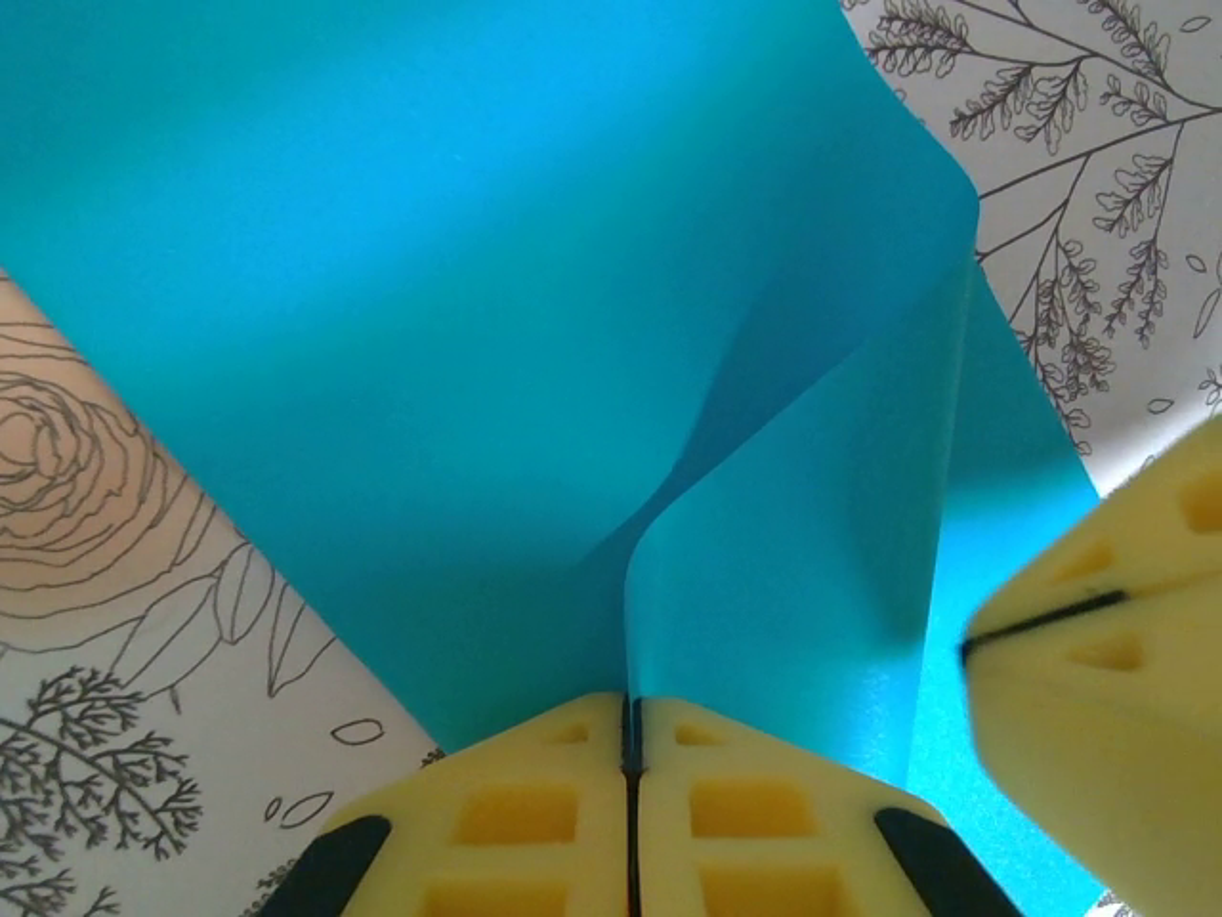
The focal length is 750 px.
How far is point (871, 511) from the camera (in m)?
0.102
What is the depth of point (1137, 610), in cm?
6.2
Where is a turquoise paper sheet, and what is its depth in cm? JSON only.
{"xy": [545, 316], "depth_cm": 8.7}
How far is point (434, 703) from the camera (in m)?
0.087
